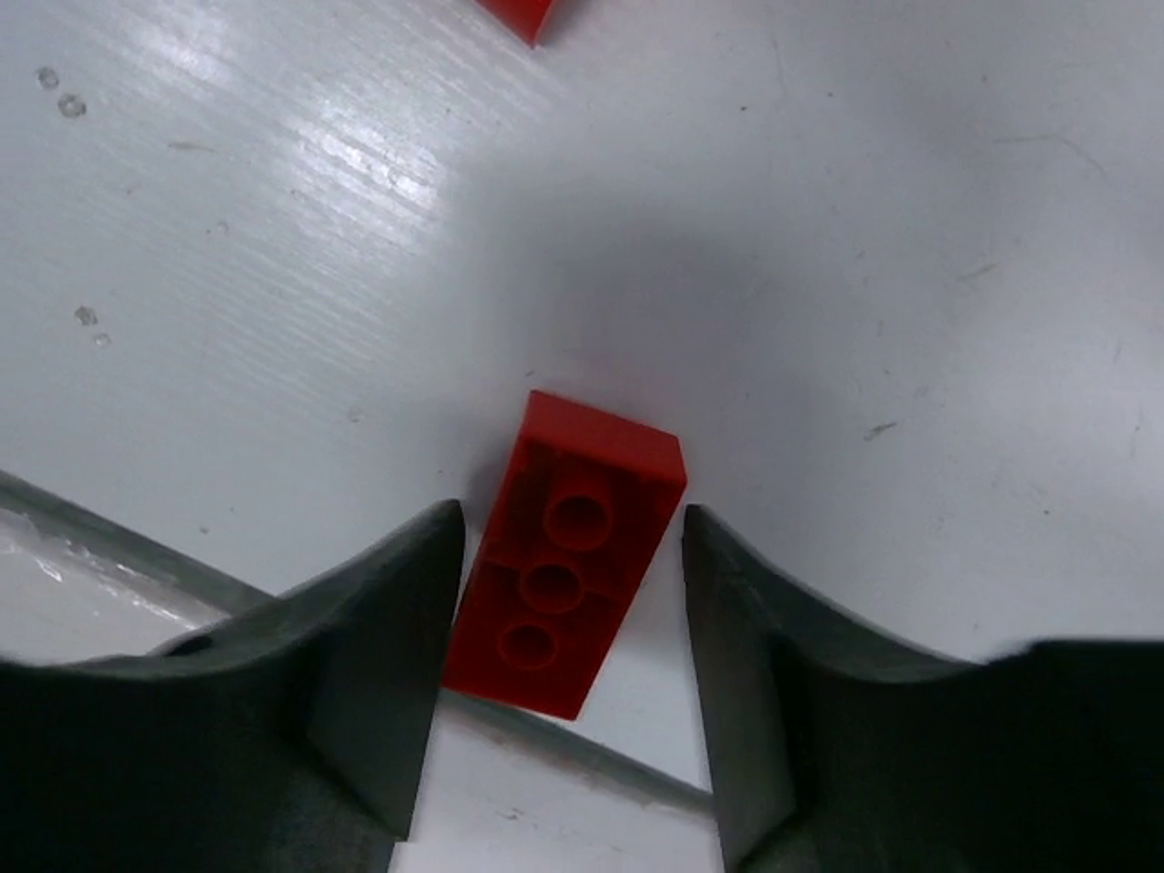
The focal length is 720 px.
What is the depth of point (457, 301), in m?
0.14
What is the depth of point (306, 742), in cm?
7.0
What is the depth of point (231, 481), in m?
0.15
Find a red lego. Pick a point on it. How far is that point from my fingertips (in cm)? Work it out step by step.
Where the fingertips would meet: at (570, 521), depth ≈ 14.9 cm
Red lego: at (595, 481), depth ≈ 12.8 cm
Forward = object depth - fingertip depth = 12.8 - 14.9 = -2.1 cm
Right of the fingertips ≈ 0.5 cm
Down from the fingertips ≈ -1.0 cm
Total distance = √(forward² + right² + down²) = √((-2.1)² + 0.5² + (-1.0)²) = 2.4 cm
